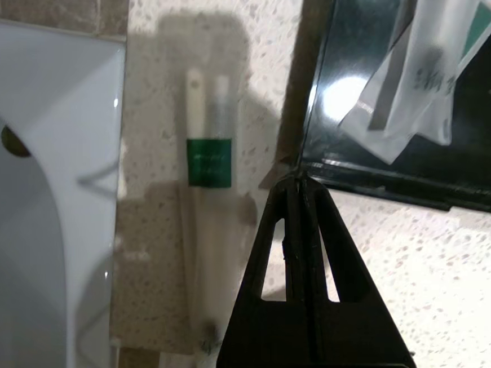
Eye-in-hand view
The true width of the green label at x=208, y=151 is 0.026 m.
